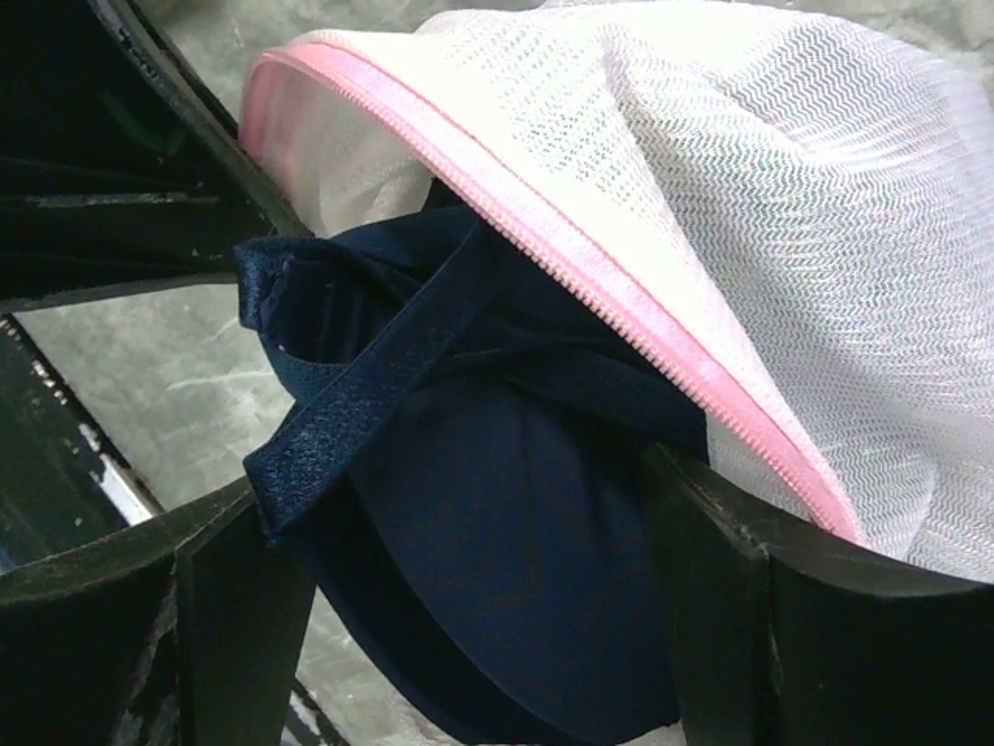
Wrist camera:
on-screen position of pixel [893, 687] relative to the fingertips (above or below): Below.
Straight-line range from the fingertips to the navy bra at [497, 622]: 3.5 centimetres.
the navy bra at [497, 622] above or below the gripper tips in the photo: Below.
